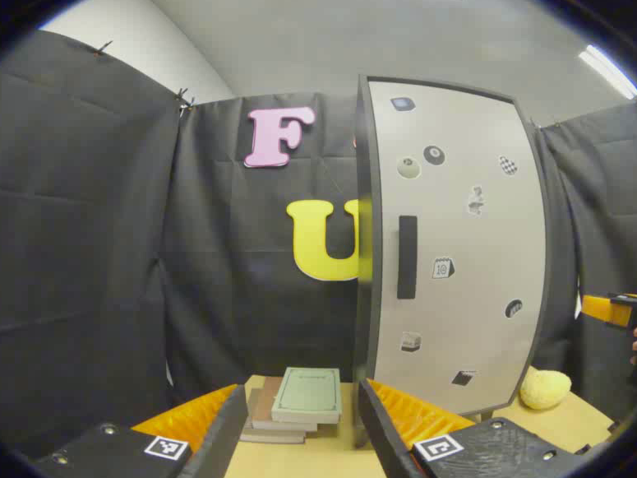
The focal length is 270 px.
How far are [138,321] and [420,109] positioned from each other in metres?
1.123

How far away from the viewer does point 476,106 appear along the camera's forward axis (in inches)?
18.04

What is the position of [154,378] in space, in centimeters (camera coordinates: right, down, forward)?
(-62.7, 59.8, 72.2)

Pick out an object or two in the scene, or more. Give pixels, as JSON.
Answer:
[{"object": "yellow sponge", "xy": [545, 387]}]

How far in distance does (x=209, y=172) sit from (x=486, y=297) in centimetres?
110.6

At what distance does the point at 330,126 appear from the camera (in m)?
1.086

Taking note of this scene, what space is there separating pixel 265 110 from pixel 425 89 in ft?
2.790

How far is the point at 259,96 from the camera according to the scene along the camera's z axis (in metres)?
1.106

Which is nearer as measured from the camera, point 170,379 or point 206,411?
point 206,411

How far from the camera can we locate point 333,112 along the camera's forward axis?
1.100 metres

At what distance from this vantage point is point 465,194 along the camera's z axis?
1.471ft

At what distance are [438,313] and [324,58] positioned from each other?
2.573 m

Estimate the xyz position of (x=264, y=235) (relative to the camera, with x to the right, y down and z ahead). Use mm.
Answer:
(-206, -15, 984)

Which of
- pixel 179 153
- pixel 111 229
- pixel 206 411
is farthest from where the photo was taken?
pixel 179 153

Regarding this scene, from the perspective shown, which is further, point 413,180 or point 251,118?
point 251,118

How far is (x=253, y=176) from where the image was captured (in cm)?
103.7

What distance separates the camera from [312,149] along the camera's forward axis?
1.067m

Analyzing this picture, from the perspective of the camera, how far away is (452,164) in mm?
456
